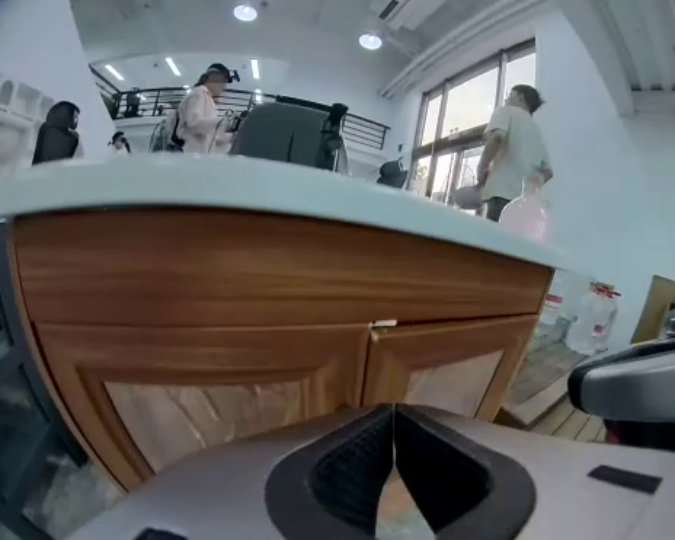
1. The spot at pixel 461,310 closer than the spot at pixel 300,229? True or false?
False.
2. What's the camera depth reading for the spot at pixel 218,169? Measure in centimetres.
The scene depth at the spot at pixel 218,169 is 10.3 cm.
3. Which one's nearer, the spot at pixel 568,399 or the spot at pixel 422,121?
Of the spot at pixel 568,399 and the spot at pixel 422,121, the shallower in depth is the spot at pixel 568,399.
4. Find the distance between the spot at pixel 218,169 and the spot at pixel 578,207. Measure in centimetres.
In the real scene, the spot at pixel 218,169 and the spot at pixel 578,207 are separated by 298.6 cm, point to point.
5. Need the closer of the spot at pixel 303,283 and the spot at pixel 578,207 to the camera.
Of the spot at pixel 303,283 and the spot at pixel 578,207, nearest the camera position is the spot at pixel 303,283.
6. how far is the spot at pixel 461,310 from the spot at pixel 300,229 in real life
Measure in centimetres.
The direct distance between the spot at pixel 300,229 and the spot at pixel 461,310 works out to 16.6 cm.
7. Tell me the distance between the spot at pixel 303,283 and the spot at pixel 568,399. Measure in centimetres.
Going straight from the spot at pixel 303,283 to the spot at pixel 568,399 covers 140.8 cm.
